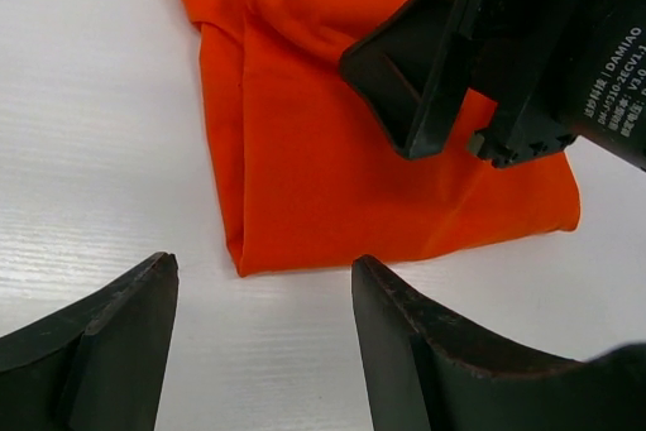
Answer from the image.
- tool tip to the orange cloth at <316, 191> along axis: 9.3 centimeters.
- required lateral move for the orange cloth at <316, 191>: Right.
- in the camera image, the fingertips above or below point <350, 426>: Above.
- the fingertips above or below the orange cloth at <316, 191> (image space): Below.
